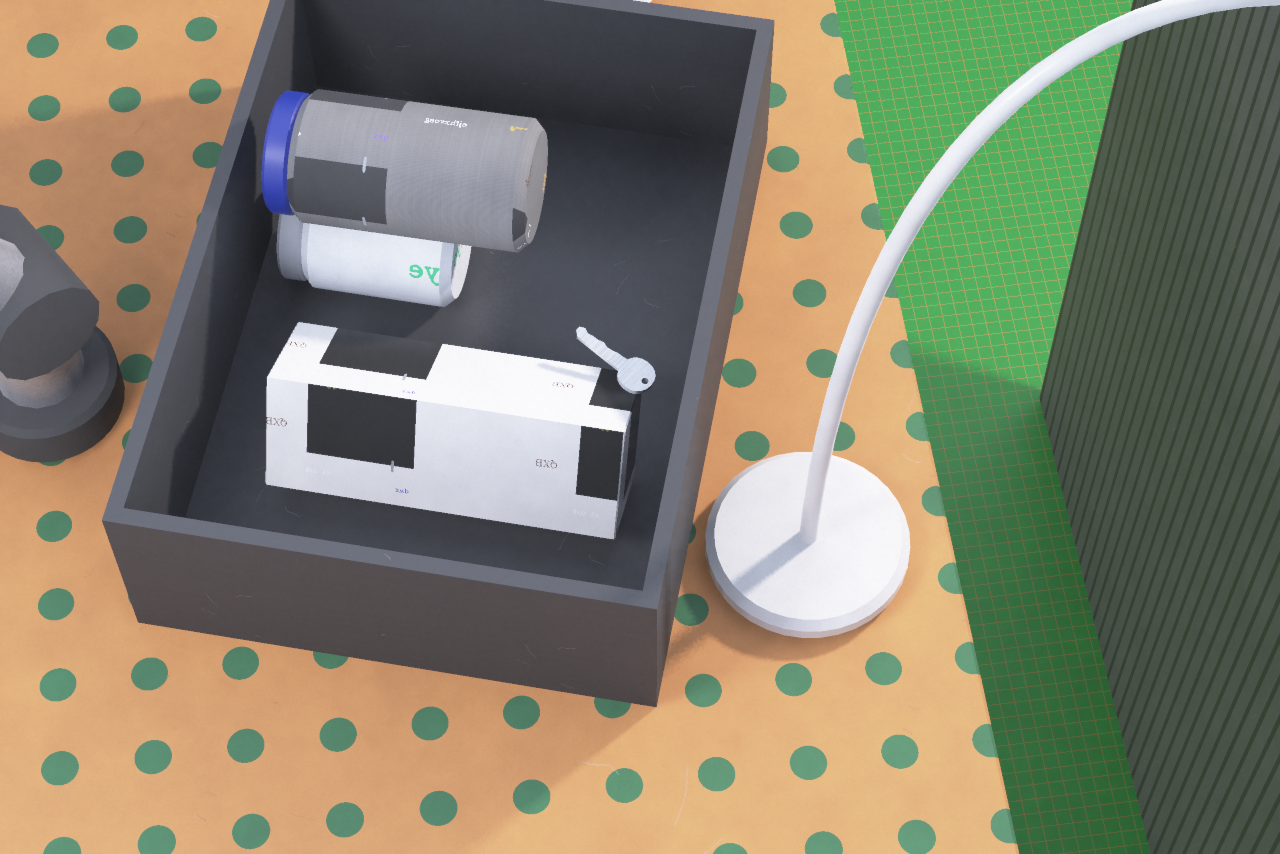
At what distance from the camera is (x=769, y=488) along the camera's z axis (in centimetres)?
157.1

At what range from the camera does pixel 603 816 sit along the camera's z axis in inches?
58.50

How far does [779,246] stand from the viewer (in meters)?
1.680

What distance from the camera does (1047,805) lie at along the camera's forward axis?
8.177 ft

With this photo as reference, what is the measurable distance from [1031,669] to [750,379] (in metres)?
1.014

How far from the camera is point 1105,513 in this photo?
2.491m

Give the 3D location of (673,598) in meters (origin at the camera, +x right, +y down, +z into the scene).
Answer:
(0.019, 0.096, 1.520)

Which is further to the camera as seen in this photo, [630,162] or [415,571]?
[630,162]

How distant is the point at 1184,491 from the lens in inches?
86.91

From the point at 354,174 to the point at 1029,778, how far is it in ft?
3.932

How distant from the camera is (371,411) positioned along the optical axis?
1.519 m

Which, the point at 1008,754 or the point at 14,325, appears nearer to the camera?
the point at 14,325

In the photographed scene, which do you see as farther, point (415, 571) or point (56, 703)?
point (56, 703)

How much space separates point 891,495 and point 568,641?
22.5cm

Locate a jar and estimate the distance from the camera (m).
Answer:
(405, 168), 1.528 m

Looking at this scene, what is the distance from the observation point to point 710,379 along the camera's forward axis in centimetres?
154.6

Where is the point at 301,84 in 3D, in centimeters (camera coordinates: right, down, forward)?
(-21.2, -21.4, 170.0)

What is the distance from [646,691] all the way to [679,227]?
0.325 meters

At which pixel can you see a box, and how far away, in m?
(451,430), 1.516 m
